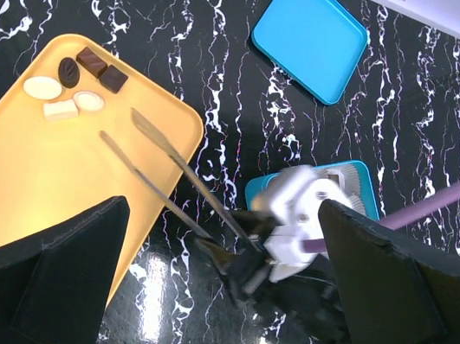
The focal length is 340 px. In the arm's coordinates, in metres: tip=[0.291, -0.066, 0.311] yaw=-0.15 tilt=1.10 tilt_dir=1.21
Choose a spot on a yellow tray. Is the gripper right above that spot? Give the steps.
Yellow tray: pixel (27, 194)
Spot straight below the gripper: (133, 218)
Error right in the image ≈ -0.119 m
Error up in the image ≈ 0.024 m
Image right, in the arm's axes = (cos(yaw), sin(yaw)) = (cos(-0.15), sin(-0.15)) = (0.989, -0.149)
Image up, in the arm's axes = (-sin(yaw), cos(yaw)) = (0.149, 0.989)
Move = error right * image right + error up * image up = -0.119 * (0.989, -0.149) + 0.024 * (0.149, 0.989) = (-0.114, 0.041) m
Goal = tip + move = (0.291, -0.066) + (-0.114, 0.041) = (0.177, -0.025) m
Length of the move = sqrt((-0.114)^2 + 0.041^2) = 0.121 m
Lined up (within 0.02 m)? 0.121 >= 0.02, so no
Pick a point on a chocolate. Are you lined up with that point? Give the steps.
Chocolate: pixel (68, 71)
Spot straight below the gripper: (133, 218)
Error right in the image ≈ -0.090 m
Error up in the image ≈ 0.173 m
Image right, in the arm's axes = (cos(yaw), sin(yaw)) = (cos(-0.15), sin(-0.15)) = (0.989, -0.149)
Image up, in the arm's axes = (-sin(yaw), cos(yaw)) = (0.149, 0.989)
Move = error right * image right + error up * image up = -0.090 * (0.989, -0.149) + 0.173 * (0.149, 0.989) = (-0.063, 0.185) m
Goal = tip + move = (0.291, -0.066) + (-0.063, 0.185) = (0.228, 0.119) m
Length of the move = sqrt((-0.063)^2 + 0.185^2) = 0.195 m
Lined up (within 0.02 m)? 0.195 >= 0.02, so no
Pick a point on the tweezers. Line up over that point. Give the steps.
Tweezers: pixel (184, 164)
Spot straight below the gripper: (133, 218)
Error right in the image ≈ 0.061 m
Error up in the image ≈ 0.073 m
Image right, in the arm's axes = (cos(yaw), sin(yaw)) = (cos(-0.15), sin(-0.15)) = (0.989, -0.149)
Image up, in the arm's axes = (-sin(yaw), cos(yaw)) = (0.149, 0.989)
Move = error right * image right + error up * image up = 0.061 * (0.989, -0.149) + 0.073 * (0.149, 0.989) = (0.071, 0.063) m
Goal = tip + move = (0.291, -0.066) + (0.071, 0.063) = (0.362, -0.003) m
Length of the move = sqrt(0.071^2 + 0.063^2) = 0.095 m
Lined up to begin with (within 0.02 m)? 0.095 >= 0.02, so no
